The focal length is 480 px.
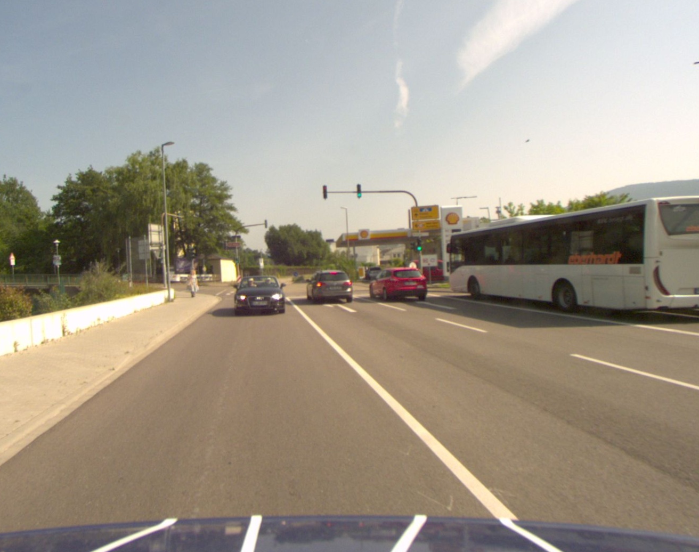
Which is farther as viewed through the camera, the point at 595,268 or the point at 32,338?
the point at 595,268

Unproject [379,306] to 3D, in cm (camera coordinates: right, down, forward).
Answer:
(94, 123, 2007)

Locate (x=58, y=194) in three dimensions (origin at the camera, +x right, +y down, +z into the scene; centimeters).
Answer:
(-3827, -1065, 5723)

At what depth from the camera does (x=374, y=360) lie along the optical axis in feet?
28.9

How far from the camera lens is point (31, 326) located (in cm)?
909

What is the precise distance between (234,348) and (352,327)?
4033 mm

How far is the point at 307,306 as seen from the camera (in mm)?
20937

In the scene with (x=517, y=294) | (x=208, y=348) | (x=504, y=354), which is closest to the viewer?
(x=504, y=354)

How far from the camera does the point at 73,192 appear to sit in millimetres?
58868

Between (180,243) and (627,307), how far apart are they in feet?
167

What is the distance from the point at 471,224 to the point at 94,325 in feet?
100

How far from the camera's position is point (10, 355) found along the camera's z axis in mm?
8260

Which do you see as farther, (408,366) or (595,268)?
(595,268)

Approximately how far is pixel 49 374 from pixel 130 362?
1331 millimetres

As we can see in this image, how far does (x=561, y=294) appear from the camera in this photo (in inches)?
634

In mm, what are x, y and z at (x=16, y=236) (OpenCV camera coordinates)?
(-42653, -5011, 54879)

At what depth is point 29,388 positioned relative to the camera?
6355 mm

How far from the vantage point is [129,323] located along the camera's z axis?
14.3 metres

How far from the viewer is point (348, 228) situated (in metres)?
55.1

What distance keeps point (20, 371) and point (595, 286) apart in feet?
45.9

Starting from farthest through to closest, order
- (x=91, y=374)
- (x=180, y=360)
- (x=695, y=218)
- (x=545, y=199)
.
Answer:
(x=545, y=199) > (x=695, y=218) > (x=180, y=360) > (x=91, y=374)

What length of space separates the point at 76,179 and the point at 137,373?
6466 centimetres
